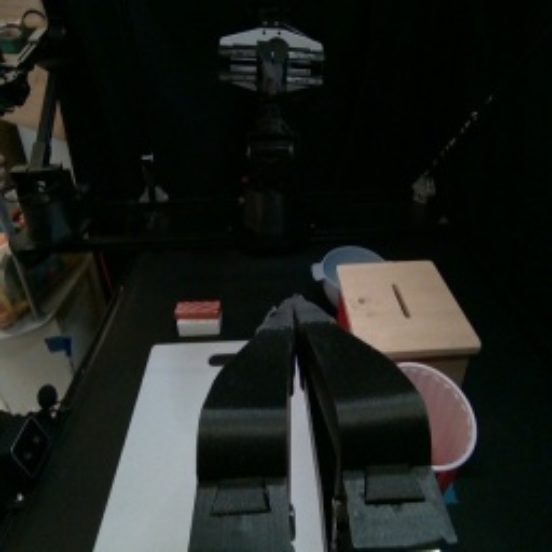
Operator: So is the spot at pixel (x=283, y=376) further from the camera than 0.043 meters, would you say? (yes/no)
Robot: yes
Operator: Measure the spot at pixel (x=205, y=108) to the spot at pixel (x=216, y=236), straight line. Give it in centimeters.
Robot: Around 23.7 centimeters.
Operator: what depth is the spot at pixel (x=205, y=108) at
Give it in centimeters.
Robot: Close to 81.3 centimeters.
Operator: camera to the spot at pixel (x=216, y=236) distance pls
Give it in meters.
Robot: Close to 0.786 meters.
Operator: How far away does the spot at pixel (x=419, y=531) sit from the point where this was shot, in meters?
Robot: Its depth is about 0.063 meters.
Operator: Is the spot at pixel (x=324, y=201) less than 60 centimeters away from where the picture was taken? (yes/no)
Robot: no
